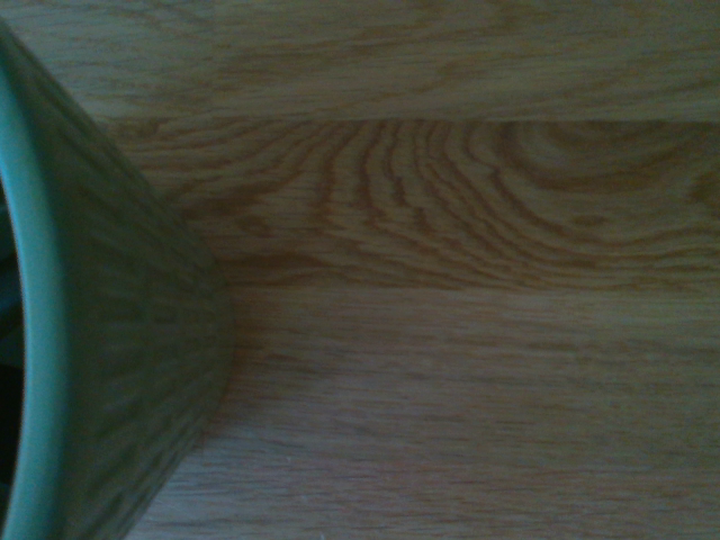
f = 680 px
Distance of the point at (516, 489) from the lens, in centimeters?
15.3

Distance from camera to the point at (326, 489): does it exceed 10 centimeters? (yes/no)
yes

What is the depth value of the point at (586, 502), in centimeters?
15.2

